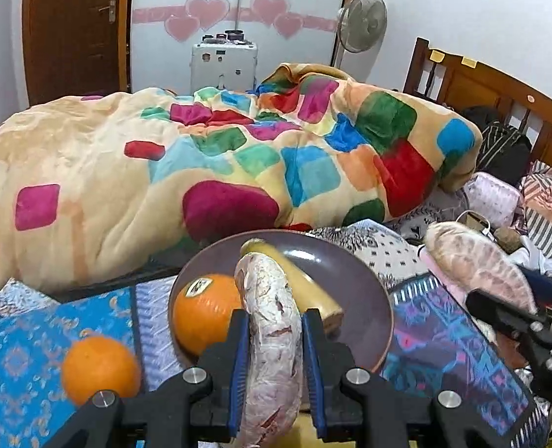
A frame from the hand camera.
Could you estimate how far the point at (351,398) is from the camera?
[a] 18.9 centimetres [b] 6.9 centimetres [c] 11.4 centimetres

[b] 6.9 centimetres

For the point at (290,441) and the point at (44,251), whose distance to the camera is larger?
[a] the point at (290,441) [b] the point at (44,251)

[b] the point at (44,251)

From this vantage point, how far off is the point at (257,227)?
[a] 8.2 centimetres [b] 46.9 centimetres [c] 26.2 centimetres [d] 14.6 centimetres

[b] 46.9 centimetres

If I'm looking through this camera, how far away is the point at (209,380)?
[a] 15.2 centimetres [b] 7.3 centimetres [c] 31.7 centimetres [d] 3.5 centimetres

[b] 7.3 centimetres

